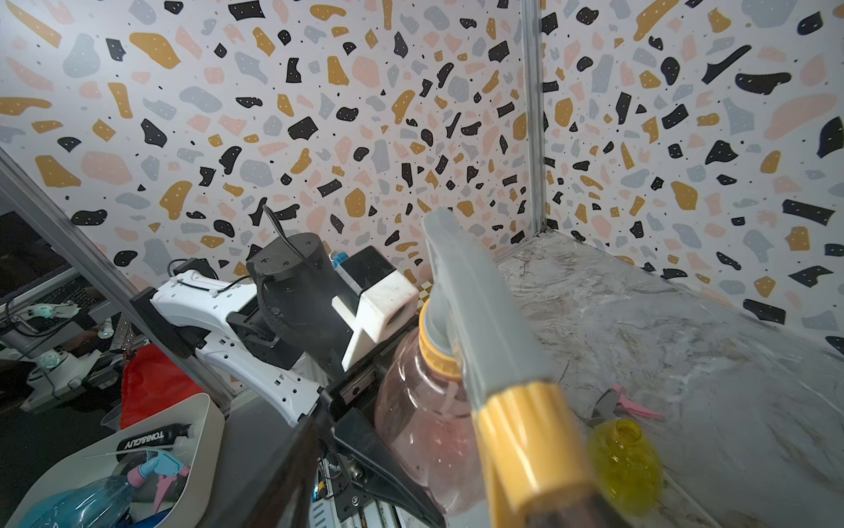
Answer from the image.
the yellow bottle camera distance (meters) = 0.36
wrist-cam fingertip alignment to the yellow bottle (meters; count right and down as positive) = [0.25, 0.27]
